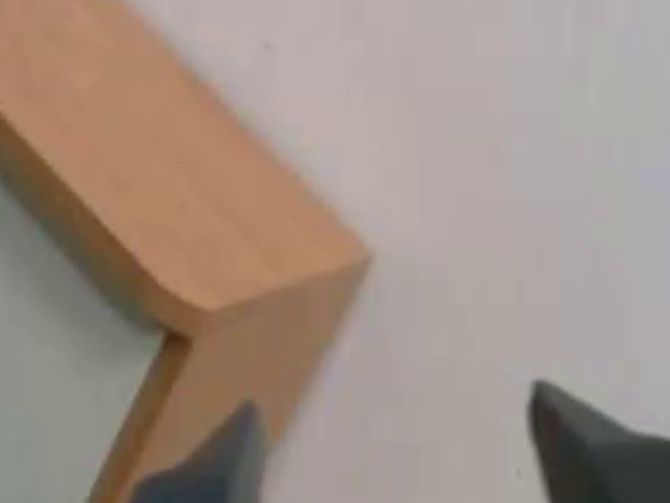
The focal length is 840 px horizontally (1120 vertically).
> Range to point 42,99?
~42.8 cm
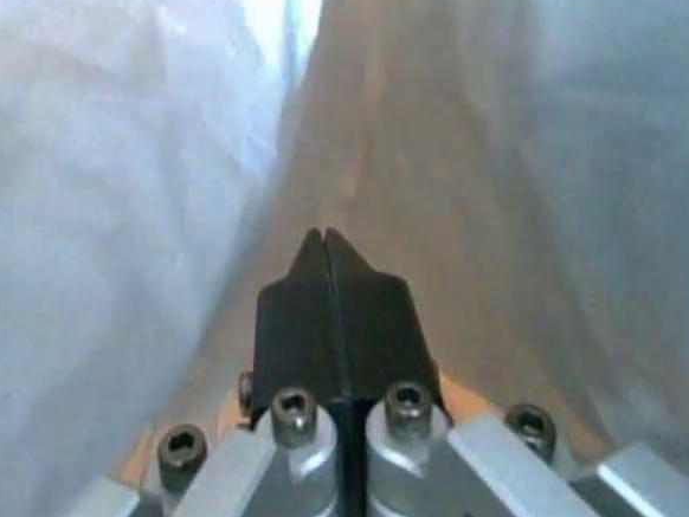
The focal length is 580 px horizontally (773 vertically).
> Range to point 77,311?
~23.8 cm
